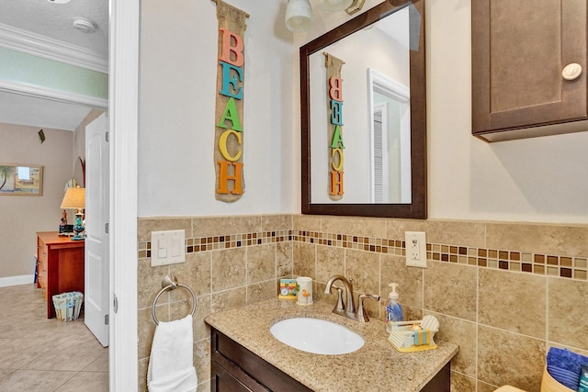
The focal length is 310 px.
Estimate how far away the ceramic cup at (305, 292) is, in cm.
143.8
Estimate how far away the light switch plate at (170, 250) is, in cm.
120.8
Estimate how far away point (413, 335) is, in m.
1.00
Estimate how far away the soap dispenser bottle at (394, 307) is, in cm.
111.8
